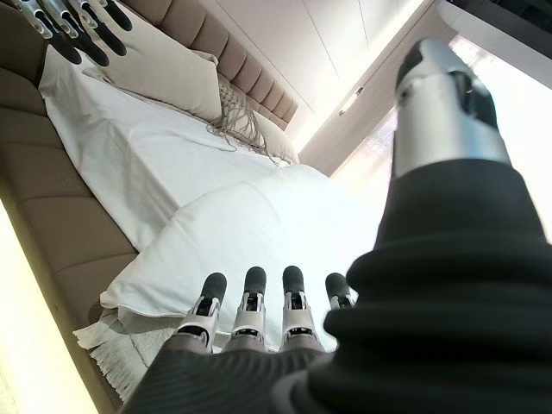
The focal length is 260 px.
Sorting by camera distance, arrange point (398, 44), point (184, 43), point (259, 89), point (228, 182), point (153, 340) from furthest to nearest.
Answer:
point (398, 44), point (259, 89), point (184, 43), point (228, 182), point (153, 340)

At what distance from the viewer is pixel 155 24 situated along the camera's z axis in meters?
1.169

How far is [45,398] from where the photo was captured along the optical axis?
486mm

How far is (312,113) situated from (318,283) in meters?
2.772

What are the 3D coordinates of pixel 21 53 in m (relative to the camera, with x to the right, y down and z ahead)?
(-0.837, -0.525, 0.864)

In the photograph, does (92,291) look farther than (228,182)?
No

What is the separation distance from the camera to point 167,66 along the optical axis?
1.061m

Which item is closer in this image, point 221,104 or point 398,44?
point 221,104

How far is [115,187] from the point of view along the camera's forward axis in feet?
2.286

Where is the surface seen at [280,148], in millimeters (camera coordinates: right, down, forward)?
(41, -452, 1905)

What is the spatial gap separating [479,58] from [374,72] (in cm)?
91.5

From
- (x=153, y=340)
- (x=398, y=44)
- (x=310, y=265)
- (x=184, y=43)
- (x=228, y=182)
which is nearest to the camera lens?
(x=153, y=340)

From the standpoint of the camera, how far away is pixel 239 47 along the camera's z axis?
5.129 feet

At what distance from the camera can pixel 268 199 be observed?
0.746 m

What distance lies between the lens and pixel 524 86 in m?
2.241

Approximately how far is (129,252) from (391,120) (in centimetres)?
305.9

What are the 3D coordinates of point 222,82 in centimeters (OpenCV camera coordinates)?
(-30.0, -73.3, 150.9)

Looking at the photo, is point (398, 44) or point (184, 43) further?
point (398, 44)

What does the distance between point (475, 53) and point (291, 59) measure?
1.706 metres

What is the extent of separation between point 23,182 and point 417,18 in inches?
133.01

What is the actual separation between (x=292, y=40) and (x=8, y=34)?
67.30 inches

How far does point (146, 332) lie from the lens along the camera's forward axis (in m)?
0.445

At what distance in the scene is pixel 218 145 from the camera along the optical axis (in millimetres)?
1143
